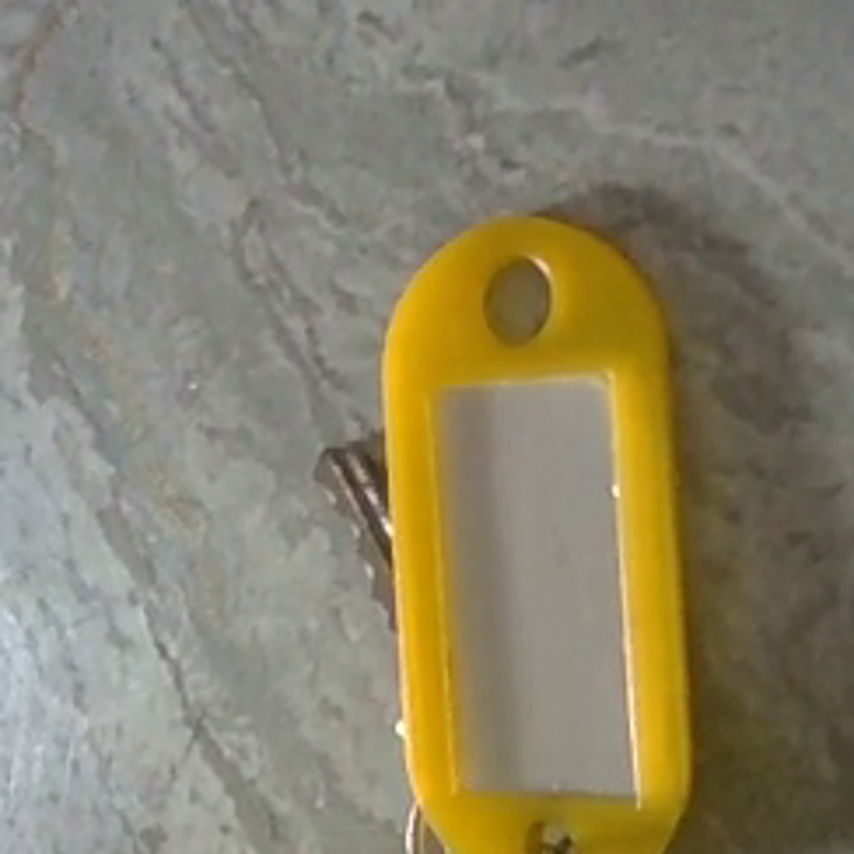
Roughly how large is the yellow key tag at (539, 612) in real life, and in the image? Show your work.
True span ≈ 4.4 cm
Endpoints: (517, 218), (553, 840)
Apparent span = √((553 - 517)² + (840 - 218)²) = 623 px
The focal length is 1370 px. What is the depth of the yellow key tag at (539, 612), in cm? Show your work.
Distance from the camera = focal length · true span / apparent span = 1370 · 4.4 / 623 = 9.7 cm
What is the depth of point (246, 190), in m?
0.111
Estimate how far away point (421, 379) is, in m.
0.099
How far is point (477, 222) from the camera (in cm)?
10.1
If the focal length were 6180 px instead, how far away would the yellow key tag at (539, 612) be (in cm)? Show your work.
Distance from the camera = focal length · true span / apparent span = 6180 · 4.4 / 623 = 43.6 cm
